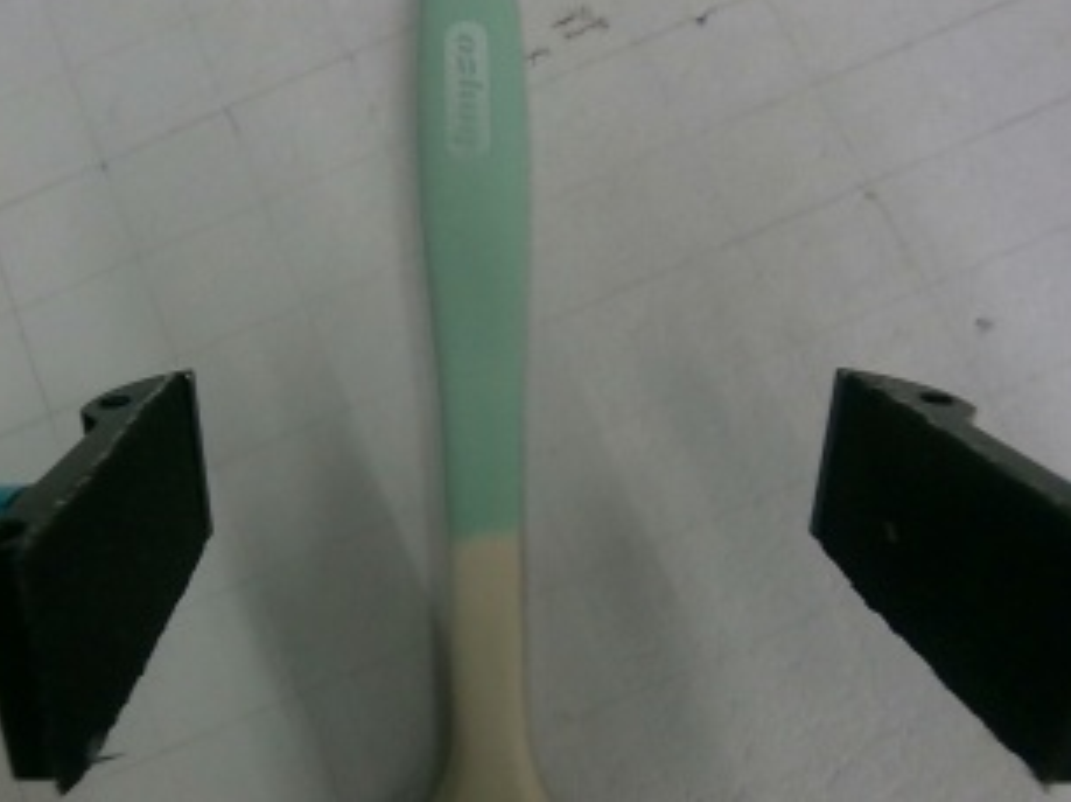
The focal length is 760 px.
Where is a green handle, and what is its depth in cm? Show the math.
Position in the image: (474, 106)
Endpoints: (428, 250), (526, 250)
Size in the image = 526 - 428 = 98 px
True size ≈ 1.7 cm
Depth = focal length · true size / size in the image = 760 · 1.7 / 98 = 13.2 cm
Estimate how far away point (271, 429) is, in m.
0.128
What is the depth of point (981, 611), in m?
0.070
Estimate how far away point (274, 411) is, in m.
0.128
